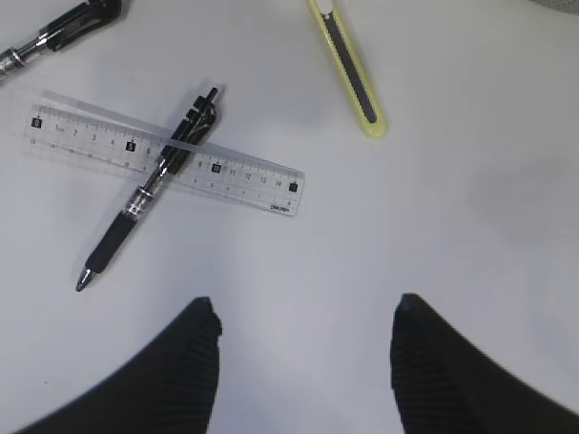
the ruler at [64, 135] along-axis offset from the gripper tips = 16.4 centimetres
the pen at [29, 51] relative offset (hand frame) = left: 15.3 centimetres, up: 4.4 centimetres, forward: 18.9 centimetres
shift to point the gripper at the ruler = left: 13.1 centimetres, up: 0.2 centimetres
